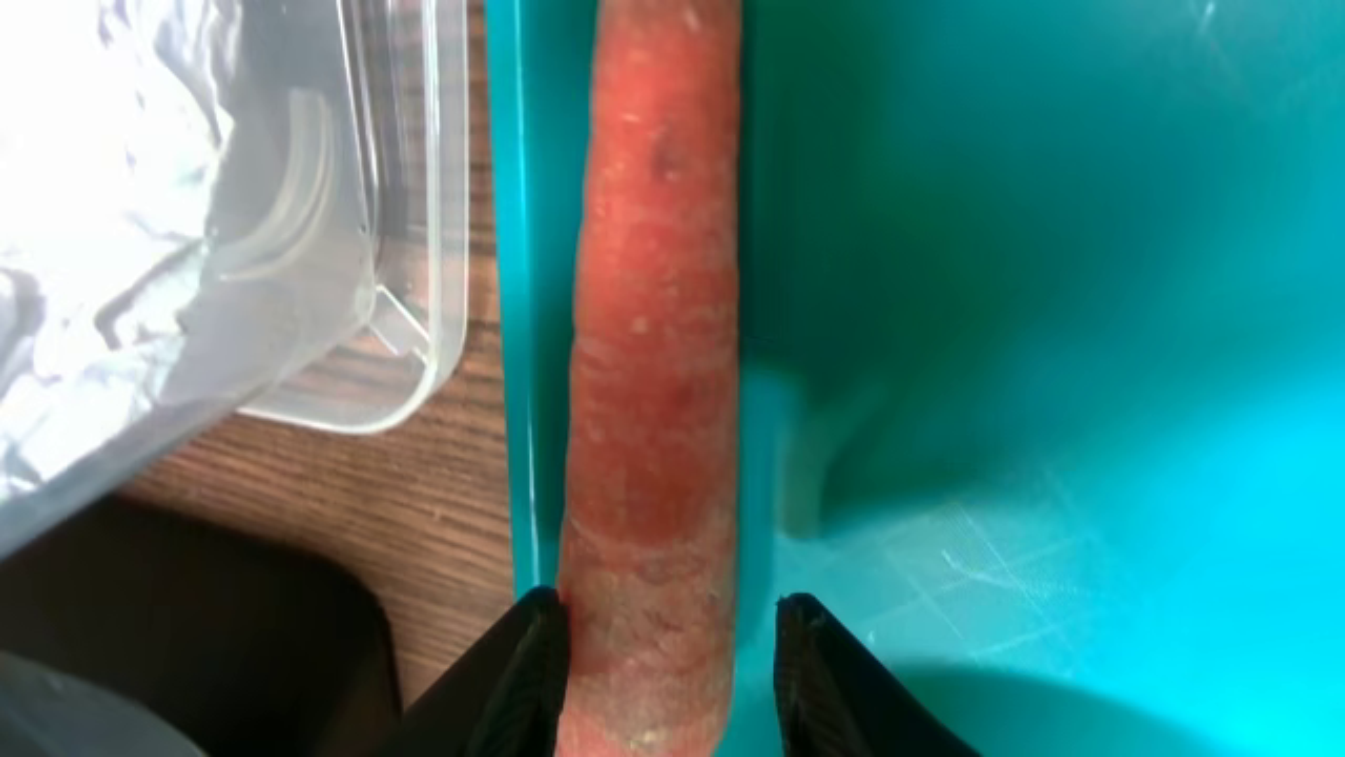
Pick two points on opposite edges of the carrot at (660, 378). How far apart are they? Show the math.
Real size ≈ 2.0 cm
Edges: (571, 377), (735, 379)
Size in pixels = √((735 − 571)² + (379 − 377)²) = 164 px
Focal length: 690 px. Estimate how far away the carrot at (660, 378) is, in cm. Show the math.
Distance = focal length × real size / size in pixels = 690 × 2.0 / 164 = 8.4 cm
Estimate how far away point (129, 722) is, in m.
0.112
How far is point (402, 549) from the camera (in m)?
0.141
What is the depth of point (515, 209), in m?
0.084
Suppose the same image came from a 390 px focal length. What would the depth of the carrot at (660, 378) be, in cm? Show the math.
Distance = focal length × real size / size in pixels = 390 × 2.0 / 164 = 4.8 cm
